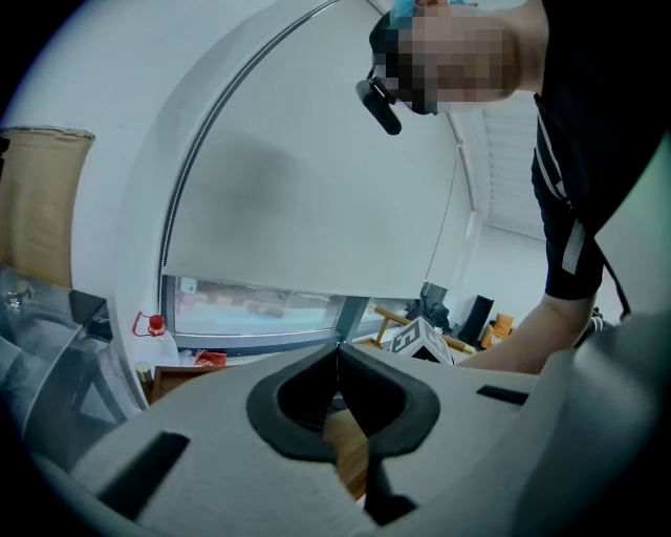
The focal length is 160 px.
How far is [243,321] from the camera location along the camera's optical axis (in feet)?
2.410

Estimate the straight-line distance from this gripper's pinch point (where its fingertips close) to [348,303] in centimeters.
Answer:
88.8

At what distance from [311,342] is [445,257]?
1.820 metres

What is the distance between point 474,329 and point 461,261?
1497mm

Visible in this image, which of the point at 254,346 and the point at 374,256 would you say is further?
the point at 374,256

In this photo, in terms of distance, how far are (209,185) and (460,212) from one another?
2.678 m

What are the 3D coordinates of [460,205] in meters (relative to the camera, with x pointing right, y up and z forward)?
(1.739, 0.867, 1.799)

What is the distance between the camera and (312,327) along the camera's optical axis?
930mm

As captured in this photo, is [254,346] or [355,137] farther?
[254,346]

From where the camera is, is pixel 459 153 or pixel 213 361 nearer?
pixel 213 361

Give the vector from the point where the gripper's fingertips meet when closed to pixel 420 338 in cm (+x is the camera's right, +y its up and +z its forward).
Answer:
(9.2, -3.1, 5.5)

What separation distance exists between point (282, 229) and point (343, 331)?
74.8cm

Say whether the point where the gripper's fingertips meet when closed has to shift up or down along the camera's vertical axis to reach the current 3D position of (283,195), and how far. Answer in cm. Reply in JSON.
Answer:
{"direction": "up", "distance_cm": 26.7}

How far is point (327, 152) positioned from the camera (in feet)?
1.567

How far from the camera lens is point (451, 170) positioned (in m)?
1.288

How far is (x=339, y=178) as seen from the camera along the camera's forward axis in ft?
1.761

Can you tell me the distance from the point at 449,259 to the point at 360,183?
198.4 cm

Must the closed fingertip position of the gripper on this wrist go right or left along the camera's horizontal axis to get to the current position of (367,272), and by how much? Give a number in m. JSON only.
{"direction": "right", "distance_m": 0.149}

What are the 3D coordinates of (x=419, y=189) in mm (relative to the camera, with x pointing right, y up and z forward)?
(560, 522, 930)

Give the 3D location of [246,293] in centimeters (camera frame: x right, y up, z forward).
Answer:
(-47.9, -14.1, 77.7)

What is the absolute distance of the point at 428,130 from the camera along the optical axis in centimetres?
85.2

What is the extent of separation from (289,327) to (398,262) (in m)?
0.773

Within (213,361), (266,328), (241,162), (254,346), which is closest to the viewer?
(241,162)

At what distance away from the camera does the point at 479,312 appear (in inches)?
102.83

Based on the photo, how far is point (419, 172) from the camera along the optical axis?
34.87 inches

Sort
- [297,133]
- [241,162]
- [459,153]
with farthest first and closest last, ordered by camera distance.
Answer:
1. [459,153]
2. [297,133]
3. [241,162]

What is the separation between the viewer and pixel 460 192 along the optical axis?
1.693 m
